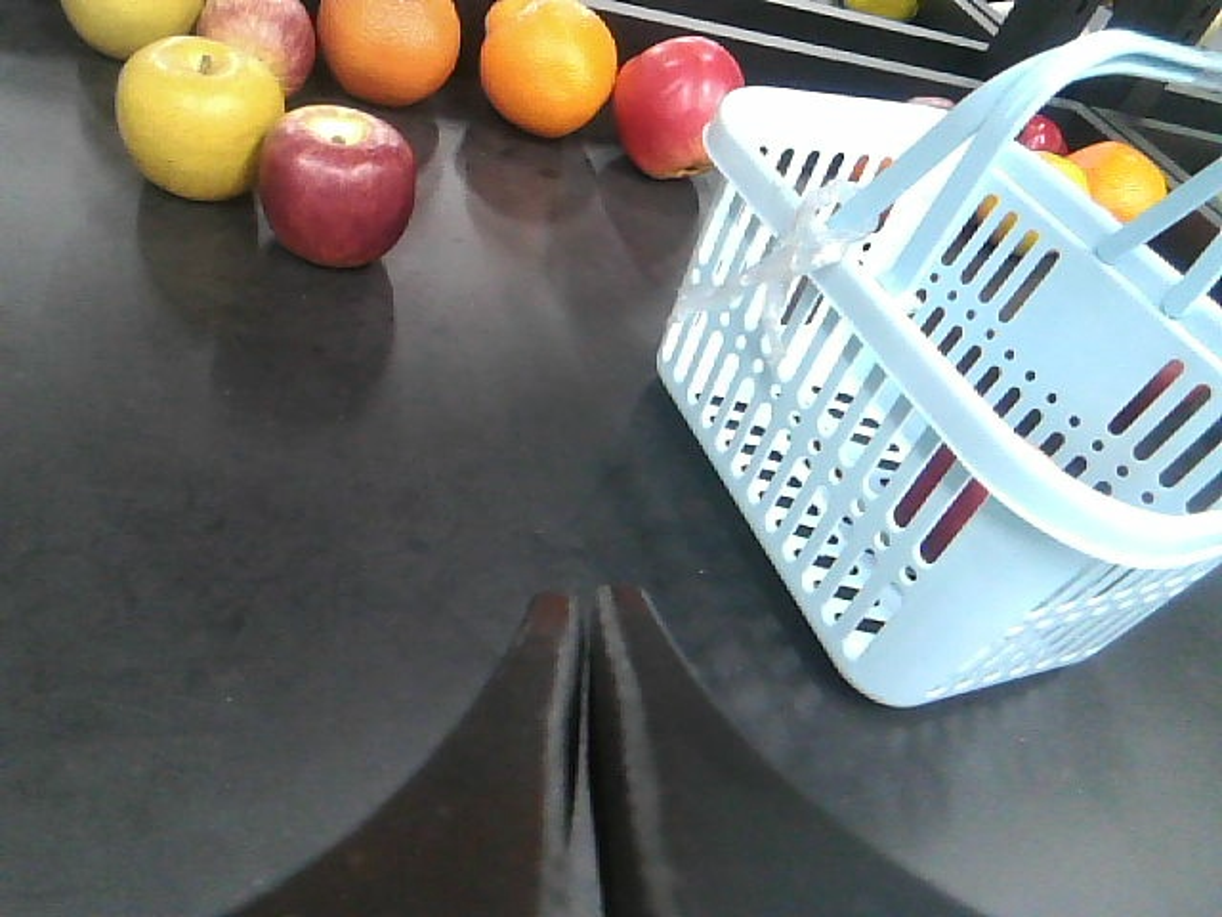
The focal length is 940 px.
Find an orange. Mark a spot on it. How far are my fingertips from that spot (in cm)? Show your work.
Where the fingertips would meet: pixel (592, 651), depth ≈ 12.0 cm
Orange: pixel (388, 48), depth ≈ 60.8 cm
Forward = object depth - fingertip depth = 60.8 - 12.0 = 48.8 cm
Right of the fingertips ≈ -12.9 cm
Down from the fingertips ≈ -26.5 cm
Straight-line distance = √(forward² + right² + down²) = √(48.8² + (-12.9)² + (-26.5)²) = 57.0 cm
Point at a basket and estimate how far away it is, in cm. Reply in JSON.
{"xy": [951, 405], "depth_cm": 30.6}
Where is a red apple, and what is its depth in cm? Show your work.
Location: (337, 170)
Opposite edges: (337, 106), (337, 266)
Apparent size = 266 - 106 = 160 px
Real size ≈ 8.2 cm
Distance from the camera = focal length · real size / apparent size = 940 · 8.2 / 160 = 48.2 cm
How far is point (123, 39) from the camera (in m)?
0.572
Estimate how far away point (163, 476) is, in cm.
37.8
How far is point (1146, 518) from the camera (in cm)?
28.9
